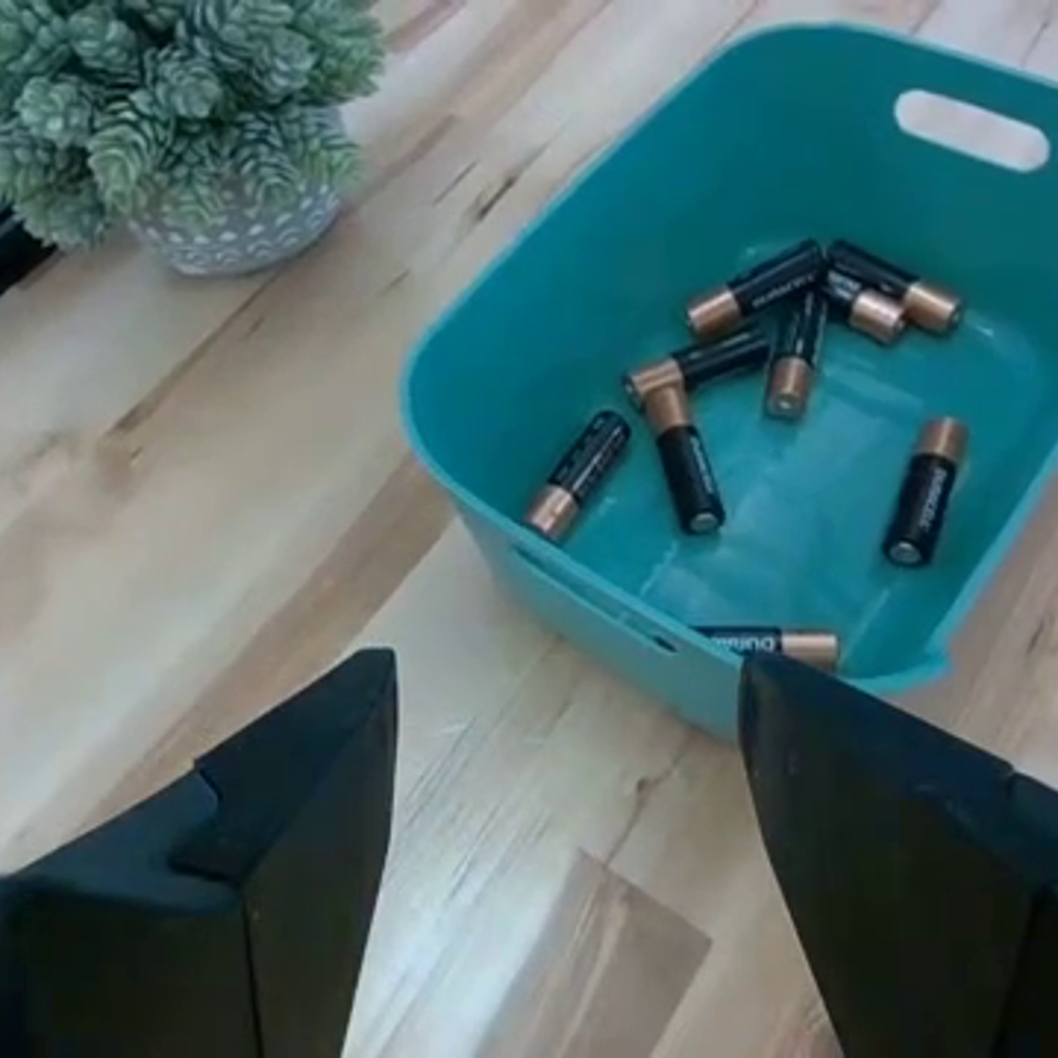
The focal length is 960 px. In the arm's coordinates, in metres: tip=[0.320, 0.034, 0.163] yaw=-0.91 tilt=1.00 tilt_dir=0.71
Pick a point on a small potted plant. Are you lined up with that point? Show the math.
Small potted plant: at (139, 113)
Going straight down, the gripper lands at: (581, 1000)
Error right in the picture ≈ -0.118 m
Error up in the picture ≈ 0.223 m
Picture right, in the arm's axes = (cos(yaw), sin(yaw)) = (cos(-0.91), sin(-0.91)) = (0.614, -0.790)
Picture up, in the arm's axes = (-sin(yaw), cos(yaw)) = (0.790, 0.614)
Move = error right × picture right + error up × picture up = -0.118 × (0.614, -0.790) + 0.223 × (0.790, 0.614) = (0.104, 0.230) m
Goal = tip + move = (0.320, 0.034) + (0.104, 0.230) = (0.424, 0.264) m
Distance to move = √(0.104² + 0.230²) = 0.252 m
Lined up (within 0.02 m)? 0.252 ≥ 0.02, so no
